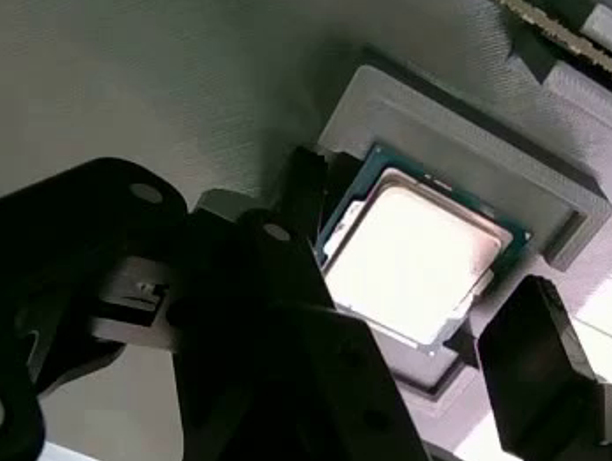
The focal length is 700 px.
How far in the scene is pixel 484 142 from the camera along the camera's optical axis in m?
0.132

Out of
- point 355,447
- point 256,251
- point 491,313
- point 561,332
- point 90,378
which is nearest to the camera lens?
point 355,447

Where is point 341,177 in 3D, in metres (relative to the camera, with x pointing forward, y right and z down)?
(0.144, 0.007, -0.011)

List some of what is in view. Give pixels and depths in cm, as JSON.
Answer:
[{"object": "cpu", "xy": [411, 253], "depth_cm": 14.1}]

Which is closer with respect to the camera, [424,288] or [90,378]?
[424,288]

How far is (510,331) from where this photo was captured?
0.143 metres

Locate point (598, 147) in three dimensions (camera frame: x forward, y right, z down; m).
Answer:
(0.140, 0.060, -0.017)

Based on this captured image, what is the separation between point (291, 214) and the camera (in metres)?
0.123

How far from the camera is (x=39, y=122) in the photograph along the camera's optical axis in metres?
0.149

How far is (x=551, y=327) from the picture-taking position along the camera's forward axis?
0.131 m

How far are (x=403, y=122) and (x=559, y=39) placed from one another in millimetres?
32

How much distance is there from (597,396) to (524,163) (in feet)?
0.152

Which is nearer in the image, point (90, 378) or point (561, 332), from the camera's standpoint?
point (561, 332)

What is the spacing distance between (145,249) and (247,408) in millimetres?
28

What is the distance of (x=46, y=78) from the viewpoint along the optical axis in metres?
0.144

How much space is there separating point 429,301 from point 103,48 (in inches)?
3.22

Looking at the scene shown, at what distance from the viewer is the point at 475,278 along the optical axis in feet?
0.468

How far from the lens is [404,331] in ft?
0.493
